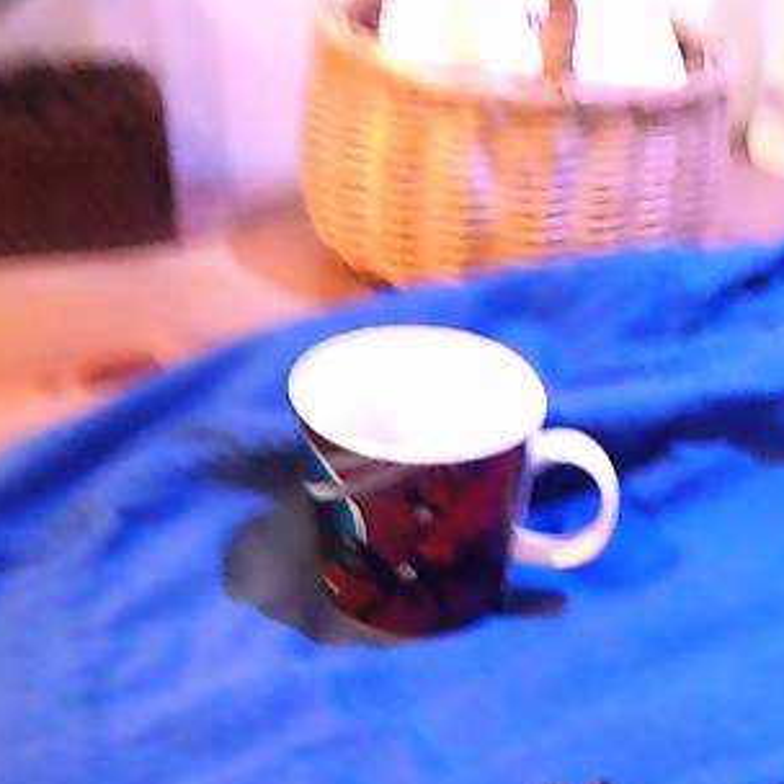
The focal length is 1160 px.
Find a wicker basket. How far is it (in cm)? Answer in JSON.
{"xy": [47, 161], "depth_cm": 58.8}
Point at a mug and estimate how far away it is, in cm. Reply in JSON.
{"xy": [426, 439], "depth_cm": 36.2}
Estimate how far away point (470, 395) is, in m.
0.382
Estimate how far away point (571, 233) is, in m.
0.561
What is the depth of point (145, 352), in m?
0.542
